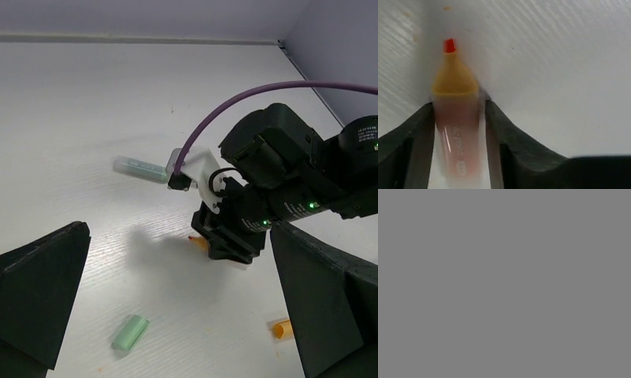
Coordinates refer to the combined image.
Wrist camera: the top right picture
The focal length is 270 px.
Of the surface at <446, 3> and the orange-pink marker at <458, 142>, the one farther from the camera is the orange-pink marker at <458, 142>.
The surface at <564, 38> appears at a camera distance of 0.132 m.
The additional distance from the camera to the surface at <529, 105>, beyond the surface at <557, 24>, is 0.027 m.
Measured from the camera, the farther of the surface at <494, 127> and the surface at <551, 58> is the surface at <551, 58>.
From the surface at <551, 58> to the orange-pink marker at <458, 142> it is 0.068 m.
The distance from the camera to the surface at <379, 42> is 0.122 m.
